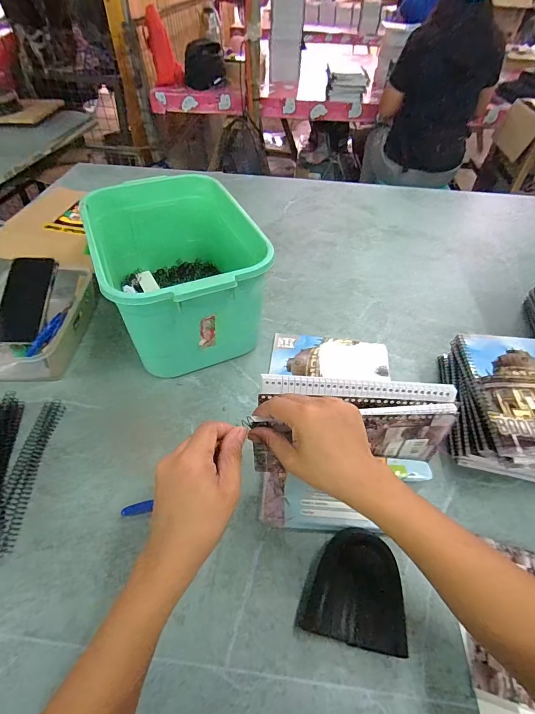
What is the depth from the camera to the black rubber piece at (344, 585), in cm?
38.5
